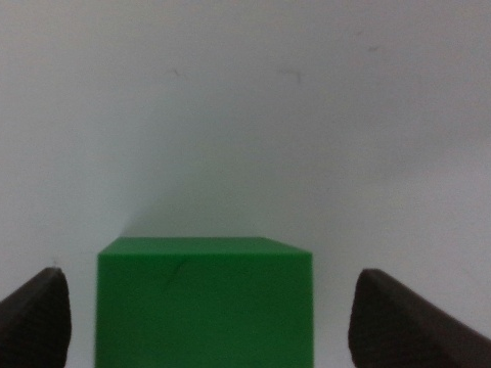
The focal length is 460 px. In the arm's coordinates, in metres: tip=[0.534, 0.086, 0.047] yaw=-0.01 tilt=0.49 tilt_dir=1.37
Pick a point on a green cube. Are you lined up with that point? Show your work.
Green cube: at (205, 301)
Spot straight below the gripper: (205, 311)
Offset right in the image ≈ -0.001 m
Offset up in the image ≈ 0.003 m
Image right, in the arm's axes = (cos(yaw), sin(yaw)) = (cos(-0.01), sin(-0.01)) = (1.000, -0.010)
Image up, in the arm's axes = (-sin(yaw), cos(yaw)) = (0.010, 1.000)
Move = offset right × image right + offset up × image up = -0.001 × (1.000, -0.010) + 0.003 × (0.010, 1.000) = (-0.001, 0.003) m
Goal = tip + move = (0.534, 0.086) + (-0.001, 0.003) = (0.533, 0.089) m
Distance to move = √((-0.001)² + 0.003²) = 0.003 m
Lined up (within 0.02 m)? 0.003 < 0.02, so yes
